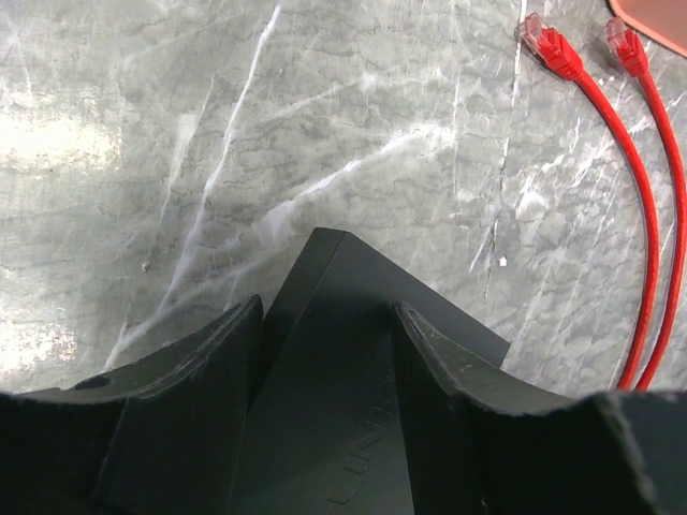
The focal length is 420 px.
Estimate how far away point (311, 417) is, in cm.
14.1
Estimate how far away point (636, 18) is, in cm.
23.4
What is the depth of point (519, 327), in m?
0.224
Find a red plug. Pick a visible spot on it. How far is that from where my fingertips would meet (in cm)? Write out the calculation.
Where the fingertips would meet: pixel (325, 310), depth ~ 14.9 cm
Red plug: pixel (547, 43), depth ~ 20.2 cm
Ahead = object depth - fingertip depth = 20.2 - 14.9 = 5.3 cm
Right of the fingertips ~ 10.6 cm
Down from the fingertips ~ -12.3 cm
Total distance = sqrt(ahead**2 + right**2 + down**2) = sqrt(5.3**2 + 10.6**2 + (-12.3)**2) = 17.1 cm
